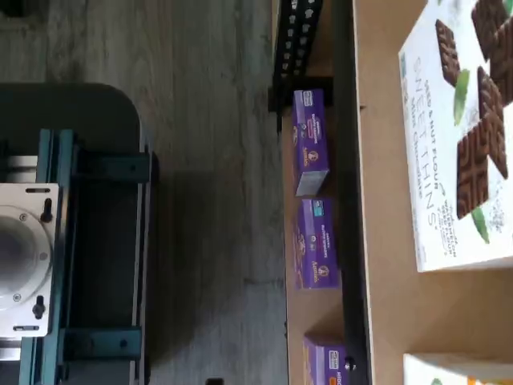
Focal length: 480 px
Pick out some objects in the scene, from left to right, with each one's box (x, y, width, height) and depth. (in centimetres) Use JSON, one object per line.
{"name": "black metal shelf frame", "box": [269, 0, 103, 385], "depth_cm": 73.6}
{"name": "purple box", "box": [293, 89, 36, 108], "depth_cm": 77.1}
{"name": "purple box", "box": [294, 199, 47, 90], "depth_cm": 74.0}
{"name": "purple box", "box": [303, 337, 45, 48], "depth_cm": 71.1}
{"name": "white chocolate box", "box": [399, 0, 114, 272], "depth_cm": 22.7}

